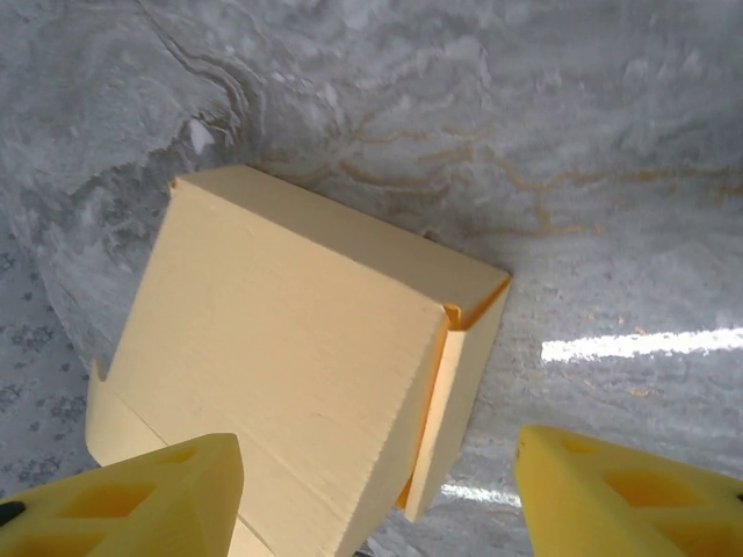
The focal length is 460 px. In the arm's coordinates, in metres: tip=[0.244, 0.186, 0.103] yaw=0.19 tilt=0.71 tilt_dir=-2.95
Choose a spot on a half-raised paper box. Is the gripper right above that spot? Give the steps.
Half-raised paper box: at (297, 325)
Going straight down, the gripper lands at: (548, 293)
Error right in the image: about -0.065 m
Error up in the image: about -0.010 m
Image right, in the arm's axes = (cos(yaw), sin(yaw)) = (cos(0.19), sin(0.19)) = (0.982, 0.189)
Image up, in the arm's axes = (-sin(yaw), cos(yaw)) = (-0.189, 0.982)
Move = error right * image right + error up * image up = -0.065 * (0.982, 0.189) + (-0.010) * (-0.189, 0.982) = (-0.062, -0.022) m
Target = tip + move = (0.244, 0.186) + (-0.062, -0.022) = (0.182, 0.164) m
Length of the move = sqrt((-0.062)^2 + (-0.022)^2) = 0.066 m
Lined up (within 0.02 m)? 0.066 >= 0.02, so no
